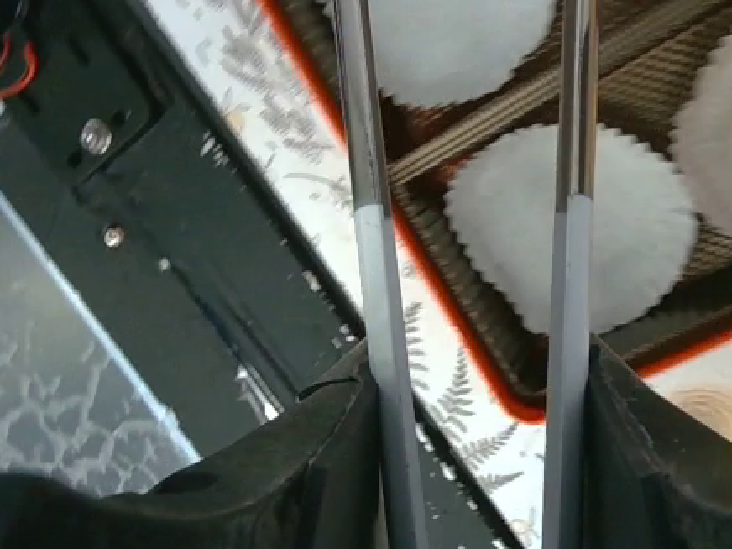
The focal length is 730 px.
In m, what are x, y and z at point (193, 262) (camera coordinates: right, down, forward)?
(-0.082, -0.006, 0.376)

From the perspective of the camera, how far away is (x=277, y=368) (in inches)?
14.83

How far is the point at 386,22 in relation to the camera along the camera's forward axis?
0.292m

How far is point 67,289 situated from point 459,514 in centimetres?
23.4

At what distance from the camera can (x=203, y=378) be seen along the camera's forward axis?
15.50 inches

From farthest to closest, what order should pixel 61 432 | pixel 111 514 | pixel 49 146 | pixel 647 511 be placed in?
1. pixel 61 432
2. pixel 49 146
3. pixel 647 511
4. pixel 111 514

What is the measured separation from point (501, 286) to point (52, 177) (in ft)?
0.775

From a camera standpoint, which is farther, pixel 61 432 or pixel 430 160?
pixel 61 432

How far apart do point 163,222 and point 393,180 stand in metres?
0.149

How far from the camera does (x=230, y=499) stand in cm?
6.6

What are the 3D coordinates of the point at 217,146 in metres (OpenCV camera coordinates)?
(-0.067, -0.060, 0.353)

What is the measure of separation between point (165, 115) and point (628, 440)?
317 mm

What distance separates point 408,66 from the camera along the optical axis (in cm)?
29.1

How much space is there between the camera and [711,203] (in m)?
0.254

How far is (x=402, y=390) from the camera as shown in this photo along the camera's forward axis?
123 millimetres

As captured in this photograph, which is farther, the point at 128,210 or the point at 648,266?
the point at 128,210

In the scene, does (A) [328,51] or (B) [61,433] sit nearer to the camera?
(A) [328,51]

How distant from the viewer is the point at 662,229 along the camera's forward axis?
10.57 inches

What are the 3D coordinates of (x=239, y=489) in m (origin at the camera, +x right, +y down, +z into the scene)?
(-0.011, 0.020, 0.071)

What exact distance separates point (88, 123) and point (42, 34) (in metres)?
0.045

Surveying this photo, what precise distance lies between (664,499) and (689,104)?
21.9 centimetres

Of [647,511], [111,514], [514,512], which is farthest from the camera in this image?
[514,512]

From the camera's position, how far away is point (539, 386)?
27.9 cm
